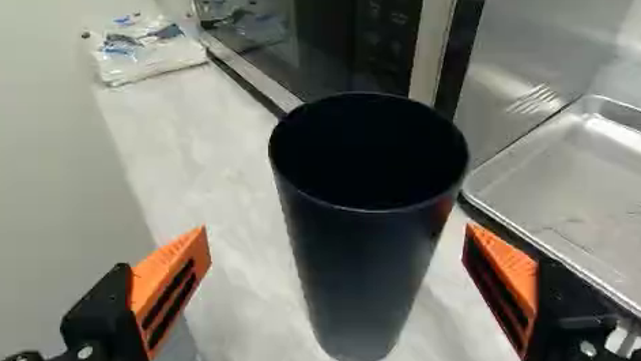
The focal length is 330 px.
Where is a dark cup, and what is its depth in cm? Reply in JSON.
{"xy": [368, 164], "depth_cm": 20.3}
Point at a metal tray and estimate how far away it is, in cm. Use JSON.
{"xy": [640, 200], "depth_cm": 35.0}
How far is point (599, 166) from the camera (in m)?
0.392
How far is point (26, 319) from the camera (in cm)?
83.2
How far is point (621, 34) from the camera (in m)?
0.446
